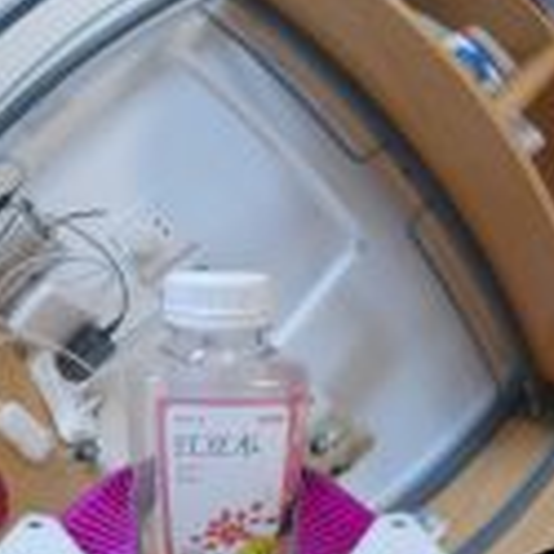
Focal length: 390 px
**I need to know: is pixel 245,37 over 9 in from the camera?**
yes

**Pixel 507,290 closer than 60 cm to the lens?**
yes

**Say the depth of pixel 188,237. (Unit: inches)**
It's roughly 19 in from the lens.

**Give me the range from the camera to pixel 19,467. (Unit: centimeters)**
Estimated at 24 cm.

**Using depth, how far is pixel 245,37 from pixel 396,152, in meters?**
approx 0.29 m

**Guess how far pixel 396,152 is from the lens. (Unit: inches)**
Depth: 16 in.

